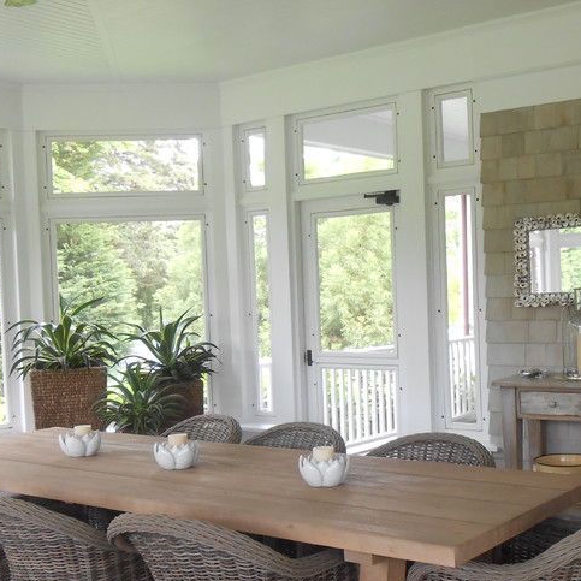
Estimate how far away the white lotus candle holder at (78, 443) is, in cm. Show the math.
Endpoints: (59, 441), (101, 441)
True span ~ 17.3 cm
Span in the image = 101 - 59 = 42 px
Focal length ~ 920 px
Distance from the camera = focal length * true span / span in the image = 920 * 17.3 / 42 = 379.0 cm
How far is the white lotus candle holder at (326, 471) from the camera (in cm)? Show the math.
Endpoints: (298, 468), (348, 468)
True span ~ 16.3 cm
Span in the image = 348 - 298 = 50 px
Distance from the camera = focal length * true span / span in the image = 920 * 16.3 / 50 = 299.9 cm
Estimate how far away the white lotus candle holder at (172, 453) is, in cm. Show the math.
Endpoints: (153, 455), (197, 454)
True span ~ 16.2 cm
Span in the image = sqrt((197 - 153)**2 + (455 - 454)**2) = 44 px
Distance from the camera = focal length * true span / span in the image = 920 * 16.2 / 44 = 338.7 cm
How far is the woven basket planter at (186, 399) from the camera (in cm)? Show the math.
Endpoints: (186, 380), (185, 419)
True span ~ 26.5 cm
Span in the image = sqrt((186 - 185)**2 + (419 - 380)**2) = 39 px
Distance from the camera = focal length * true span / span in the image = 920 * 26.5 / 39 = 625.1 cm
